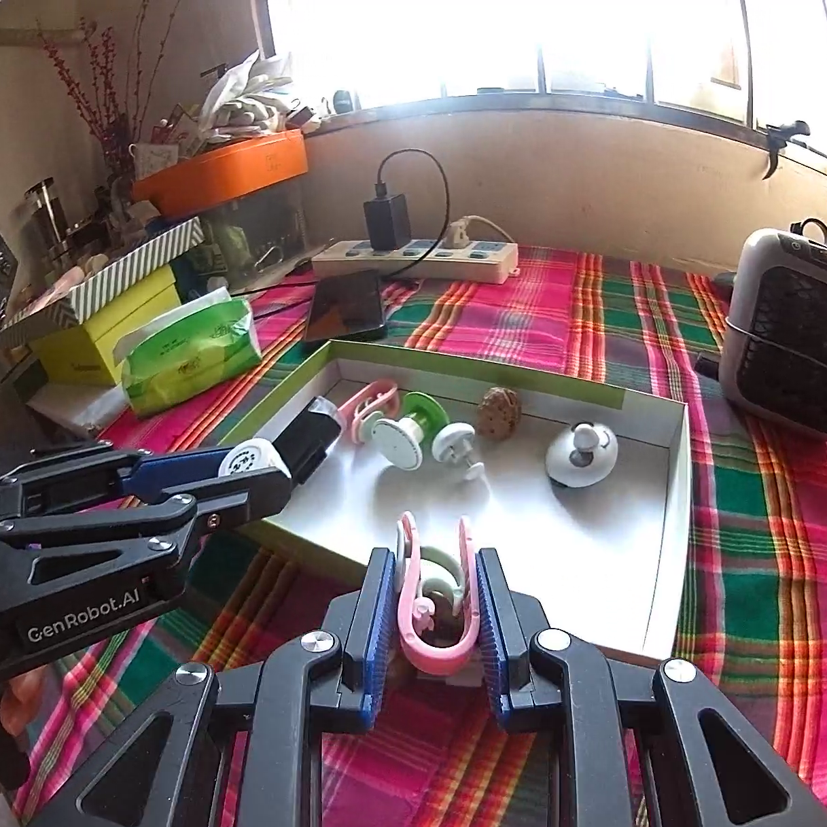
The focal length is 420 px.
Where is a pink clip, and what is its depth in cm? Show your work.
Pixel: (381, 394)
Edge pixels: (348, 426), (398, 387)
Apparent size = √((398 − 348)² + (426 − 387)²) = 63 px
Physical size ≈ 4.1 cm
Distance from the camera = focal length × physical size ÷ apparent size = 420 × 4.1 ÷ 63 = 27.3 cm
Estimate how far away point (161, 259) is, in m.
0.38
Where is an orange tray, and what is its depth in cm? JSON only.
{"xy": [211, 179], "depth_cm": 39.9}
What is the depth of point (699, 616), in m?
0.15
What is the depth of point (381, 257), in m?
0.45
